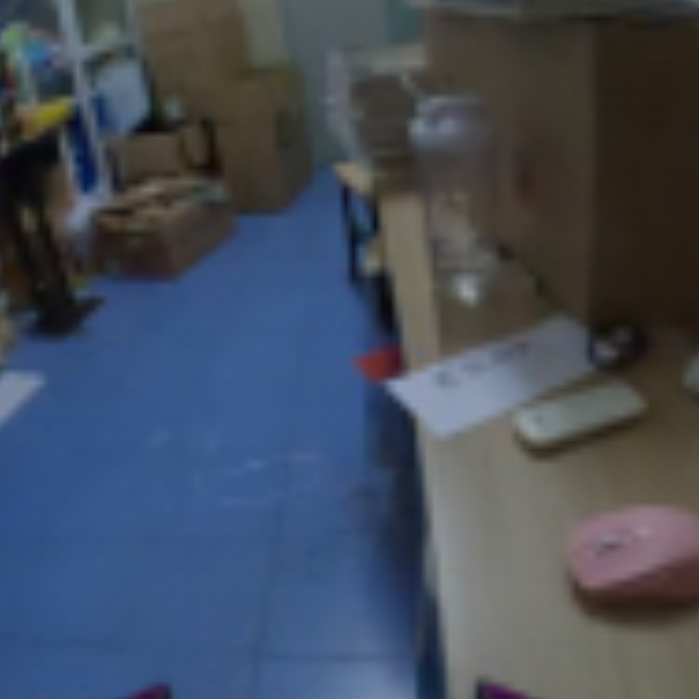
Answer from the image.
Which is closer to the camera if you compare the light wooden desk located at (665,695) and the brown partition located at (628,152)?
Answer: light wooden desk
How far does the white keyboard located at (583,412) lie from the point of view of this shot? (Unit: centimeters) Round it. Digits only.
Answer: 50
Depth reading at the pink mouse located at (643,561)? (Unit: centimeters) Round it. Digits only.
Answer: 35
